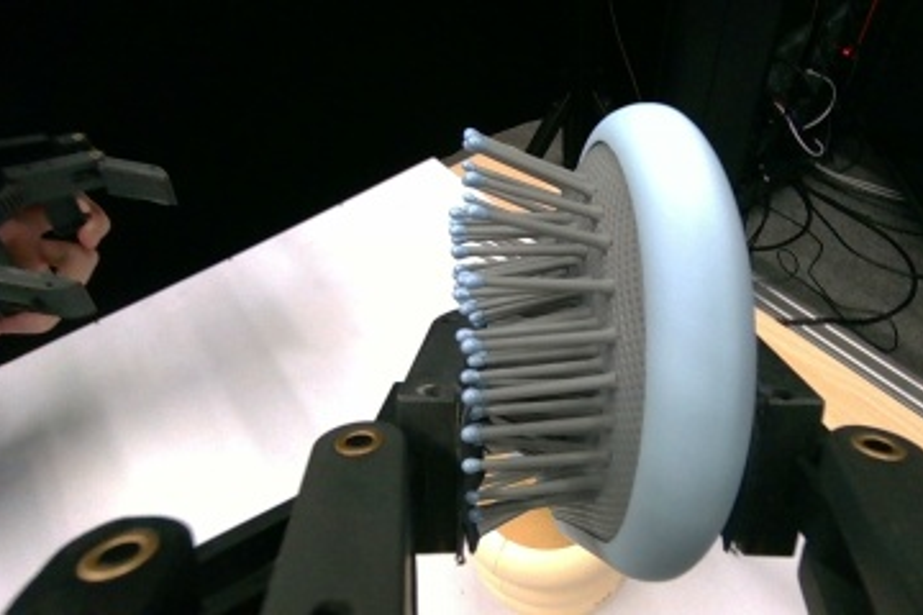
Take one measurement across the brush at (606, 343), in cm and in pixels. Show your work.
Physical size ≈ 3.9 cm
Edge pixels: (461, 351), (753, 335)
Size in the image = √((753 − 461)² + (351 − 335)²) = 292 px
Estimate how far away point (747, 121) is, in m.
1.308
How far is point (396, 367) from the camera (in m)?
0.461
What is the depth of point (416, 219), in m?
0.584
